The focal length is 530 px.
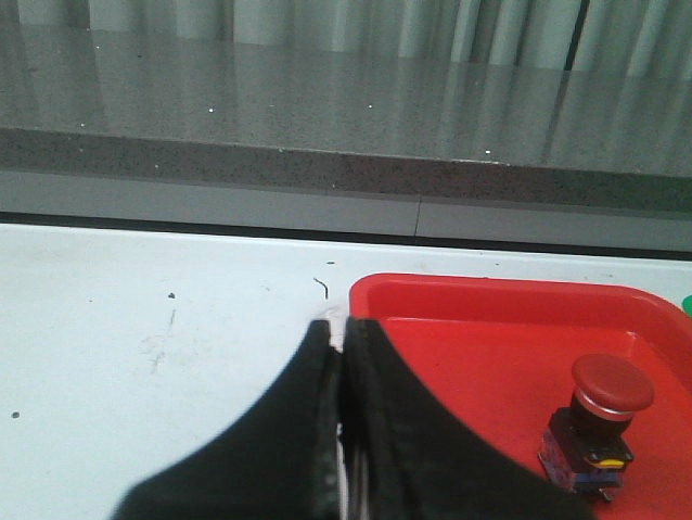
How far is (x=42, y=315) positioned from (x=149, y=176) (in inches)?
6.51

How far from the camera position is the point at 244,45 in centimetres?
105.4

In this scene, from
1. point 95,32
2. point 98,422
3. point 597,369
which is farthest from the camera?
point 95,32

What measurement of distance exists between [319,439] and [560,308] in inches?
15.82

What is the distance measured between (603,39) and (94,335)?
1.126 m

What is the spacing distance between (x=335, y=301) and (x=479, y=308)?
0.390 feet

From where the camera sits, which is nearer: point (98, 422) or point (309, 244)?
point (98, 422)

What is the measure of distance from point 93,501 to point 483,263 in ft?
1.268

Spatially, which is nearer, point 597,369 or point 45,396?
point 597,369

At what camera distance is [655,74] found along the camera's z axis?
3.702 feet

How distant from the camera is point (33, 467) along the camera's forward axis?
0.292m

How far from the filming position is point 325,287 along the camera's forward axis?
47.0 centimetres

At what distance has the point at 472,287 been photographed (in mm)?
429

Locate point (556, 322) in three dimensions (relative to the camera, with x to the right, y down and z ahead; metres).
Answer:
(0.172, 0.051, 0.439)

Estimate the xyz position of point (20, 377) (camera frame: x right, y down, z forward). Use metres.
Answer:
(-0.209, 0.075, 0.348)

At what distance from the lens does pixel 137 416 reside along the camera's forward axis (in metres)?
0.328

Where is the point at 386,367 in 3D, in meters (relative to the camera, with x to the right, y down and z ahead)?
(0.007, 0.019, 0.097)

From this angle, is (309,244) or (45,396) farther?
(309,244)

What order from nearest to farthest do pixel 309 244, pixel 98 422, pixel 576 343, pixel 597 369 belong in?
pixel 597 369, pixel 98 422, pixel 576 343, pixel 309 244

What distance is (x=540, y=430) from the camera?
1.114 ft

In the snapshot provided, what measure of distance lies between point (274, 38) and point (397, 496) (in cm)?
112.9

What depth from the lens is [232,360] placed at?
1.239 ft

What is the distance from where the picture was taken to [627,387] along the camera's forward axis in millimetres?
263
